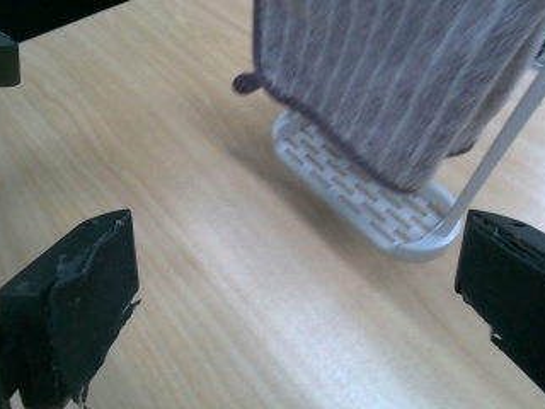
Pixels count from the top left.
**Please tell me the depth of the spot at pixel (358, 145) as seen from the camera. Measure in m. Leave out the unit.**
0.211

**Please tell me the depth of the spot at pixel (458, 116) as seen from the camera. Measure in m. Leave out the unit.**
0.164

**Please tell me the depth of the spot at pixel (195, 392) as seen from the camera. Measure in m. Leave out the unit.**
0.210

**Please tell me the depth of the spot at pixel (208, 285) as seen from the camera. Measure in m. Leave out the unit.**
0.248

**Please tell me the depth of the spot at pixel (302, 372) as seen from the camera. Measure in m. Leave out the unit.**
0.215

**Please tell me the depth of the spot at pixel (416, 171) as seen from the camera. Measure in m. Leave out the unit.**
0.190

